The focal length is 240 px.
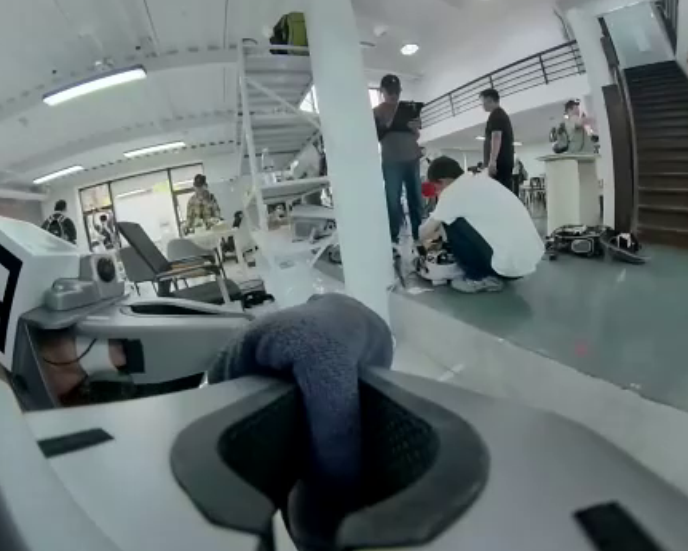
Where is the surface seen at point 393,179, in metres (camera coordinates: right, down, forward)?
(0.439, -0.839, 1.996)

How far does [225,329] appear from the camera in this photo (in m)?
0.13

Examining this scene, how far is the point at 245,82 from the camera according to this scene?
1.06 m

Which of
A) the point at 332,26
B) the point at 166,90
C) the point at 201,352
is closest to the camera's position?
the point at 201,352

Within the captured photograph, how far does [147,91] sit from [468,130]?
7641 mm

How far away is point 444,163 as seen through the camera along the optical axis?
120.6 centimetres

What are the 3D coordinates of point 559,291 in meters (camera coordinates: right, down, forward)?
(1.102, 0.107, 1.003)

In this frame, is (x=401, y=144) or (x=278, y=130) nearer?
(x=278, y=130)

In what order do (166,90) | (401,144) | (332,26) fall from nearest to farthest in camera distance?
(332,26) < (401,144) < (166,90)

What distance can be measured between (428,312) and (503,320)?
0.35 meters

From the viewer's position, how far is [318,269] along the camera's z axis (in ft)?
8.34

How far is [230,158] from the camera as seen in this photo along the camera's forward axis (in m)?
4.99

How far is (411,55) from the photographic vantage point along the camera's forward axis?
5357 mm

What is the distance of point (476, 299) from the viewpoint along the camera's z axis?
113.4 cm

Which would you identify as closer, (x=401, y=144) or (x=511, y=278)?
(x=511, y=278)

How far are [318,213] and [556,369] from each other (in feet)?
5.20

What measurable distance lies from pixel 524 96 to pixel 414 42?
3.31m

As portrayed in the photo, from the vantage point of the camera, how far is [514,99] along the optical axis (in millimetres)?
4363

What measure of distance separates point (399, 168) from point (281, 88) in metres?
1.21

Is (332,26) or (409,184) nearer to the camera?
(332,26)

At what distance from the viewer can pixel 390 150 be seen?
1.92 metres

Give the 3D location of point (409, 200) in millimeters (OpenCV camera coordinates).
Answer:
(619, -700, 2153)

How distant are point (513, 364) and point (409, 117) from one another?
1.93 metres
